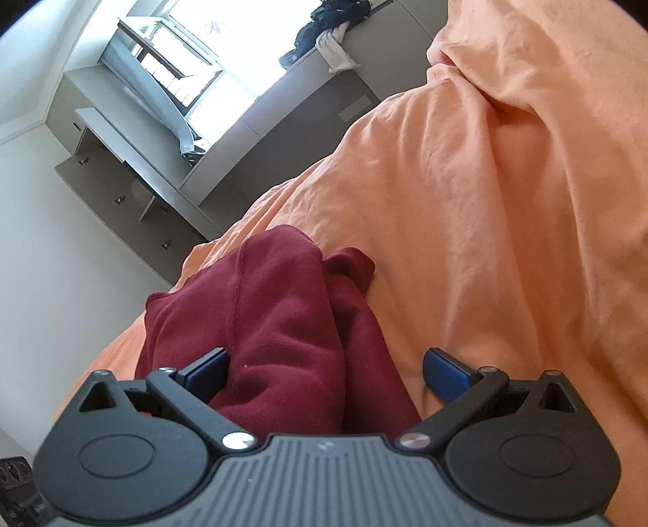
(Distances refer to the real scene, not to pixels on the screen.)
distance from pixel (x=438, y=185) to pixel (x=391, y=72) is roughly 1.51 meters
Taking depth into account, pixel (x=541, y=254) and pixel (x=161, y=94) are 2.59 meters apart.
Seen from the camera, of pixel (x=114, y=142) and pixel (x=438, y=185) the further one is pixel (x=114, y=142).
